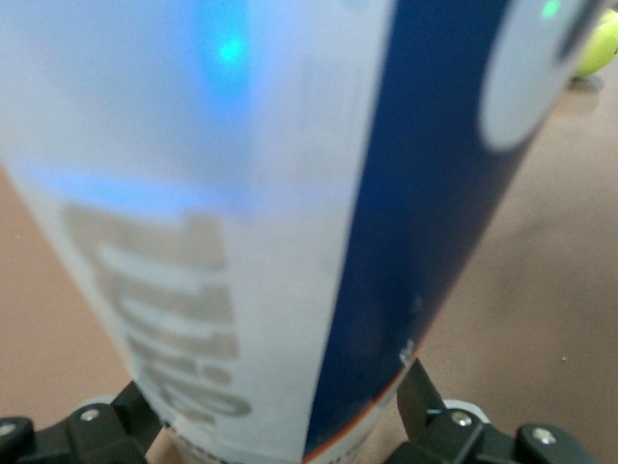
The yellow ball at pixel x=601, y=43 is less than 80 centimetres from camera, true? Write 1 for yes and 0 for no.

1

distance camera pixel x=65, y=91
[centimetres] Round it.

Looks like 11 centimetres.

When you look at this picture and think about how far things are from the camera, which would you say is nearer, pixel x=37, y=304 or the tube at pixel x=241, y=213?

Pretty sure it's the tube at pixel x=241, y=213.

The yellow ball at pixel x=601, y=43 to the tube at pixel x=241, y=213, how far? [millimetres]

446 millimetres or so.

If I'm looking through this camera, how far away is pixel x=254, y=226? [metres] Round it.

Roughly 0.10 metres.

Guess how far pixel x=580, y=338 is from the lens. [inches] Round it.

That's 8 inches.

